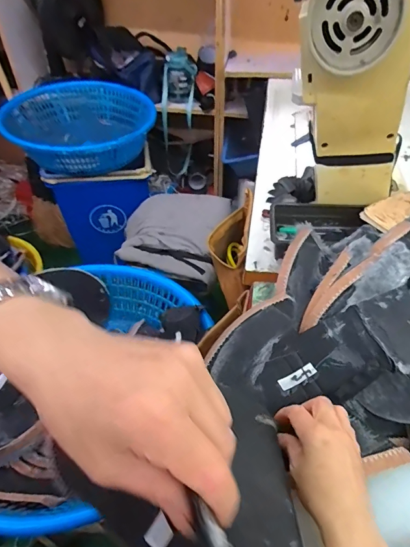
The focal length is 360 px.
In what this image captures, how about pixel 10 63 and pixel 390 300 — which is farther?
pixel 10 63

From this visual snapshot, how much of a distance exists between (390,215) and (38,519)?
728 millimetres

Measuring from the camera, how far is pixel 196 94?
158.6cm

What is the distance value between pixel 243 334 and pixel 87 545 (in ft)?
3.017

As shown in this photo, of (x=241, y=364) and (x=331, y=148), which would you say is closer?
(x=241, y=364)

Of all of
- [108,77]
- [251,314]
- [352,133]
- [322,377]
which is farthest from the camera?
[108,77]

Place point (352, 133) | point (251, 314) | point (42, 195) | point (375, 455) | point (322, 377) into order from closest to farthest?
point (375, 455) < point (322, 377) < point (251, 314) < point (352, 133) < point (42, 195)

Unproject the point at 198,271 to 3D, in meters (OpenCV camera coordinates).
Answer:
(-0.012, -0.001, 1.024)

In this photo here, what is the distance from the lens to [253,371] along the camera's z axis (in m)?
0.408

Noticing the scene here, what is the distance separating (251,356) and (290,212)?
0.370 meters

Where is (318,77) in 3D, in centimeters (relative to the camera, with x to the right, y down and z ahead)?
(16.6, -27.7, 52.8)

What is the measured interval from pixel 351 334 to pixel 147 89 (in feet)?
5.084

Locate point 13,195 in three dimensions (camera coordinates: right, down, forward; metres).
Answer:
(-1.061, -0.423, 2.186)

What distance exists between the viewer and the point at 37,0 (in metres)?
1.552

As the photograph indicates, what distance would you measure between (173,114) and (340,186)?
1.176 m

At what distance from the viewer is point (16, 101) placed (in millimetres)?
1543

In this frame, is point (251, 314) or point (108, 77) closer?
point (251, 314)

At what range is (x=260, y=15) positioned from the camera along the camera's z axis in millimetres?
1525

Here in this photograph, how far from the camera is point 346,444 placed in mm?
292

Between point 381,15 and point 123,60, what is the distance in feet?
4.505

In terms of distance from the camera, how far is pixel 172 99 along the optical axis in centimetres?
161.7

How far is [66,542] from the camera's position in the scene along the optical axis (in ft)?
3.155

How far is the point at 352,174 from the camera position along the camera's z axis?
641mm
